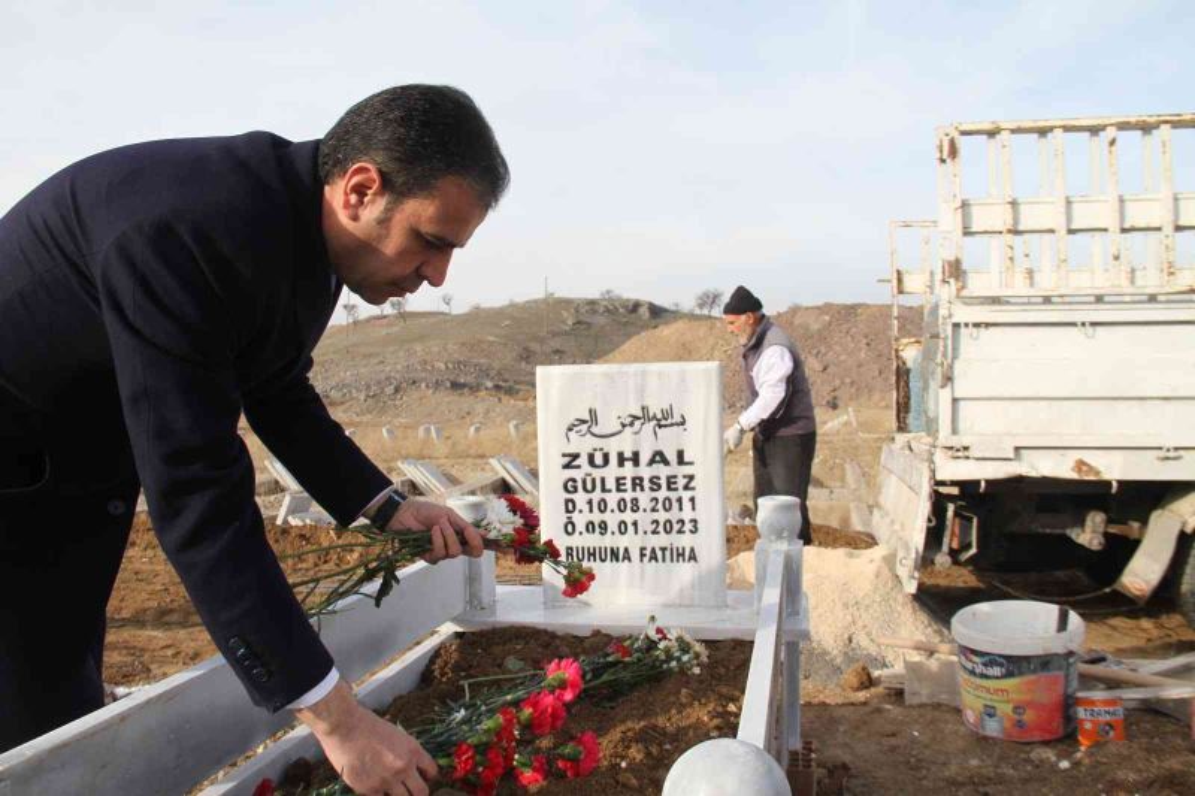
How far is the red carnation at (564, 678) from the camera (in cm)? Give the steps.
Opposite edges: (566, 657), (566, 704)
Physical size ~ 10.2 cm
Apparent size = 704 - 657 = 47 px
Focal length ~ 1030 px
Depth = focal length * physical size / apparent size = 1030 * 10.2 / 47 = 223.5 cm
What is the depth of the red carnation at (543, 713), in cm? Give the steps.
Opposite edges: (519, 713), (566, 713)
Physical size ~ 9.6 cm
Apparent size = 566 - 519 = 47 px
Depth = focal length * physical size / apparent size = 1030 * 9.6 / 47 = 210.4 cm
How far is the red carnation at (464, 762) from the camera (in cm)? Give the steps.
Opposite edges: (464, 741), (463, 779)
Physical size ~ 7.0 cm
Apparent size = sqrt((464 - 463)**2 + (779 - 741)**2) = 38 px
Depth = focal length * physical size / apparent size = 1030 * 7.0 / 38 = 189.7 cm
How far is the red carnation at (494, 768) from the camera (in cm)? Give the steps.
Opposite edges: (498, 747), (487, 790)
Physical size ~ 8.4 cm
Apparent size = sqrt((498 - 487)**2 + (790 - 747)**2) = 44 px
Depth = focal length * physical size / apparent size = 1030 * 8.4 / 44 = 196.6 cm
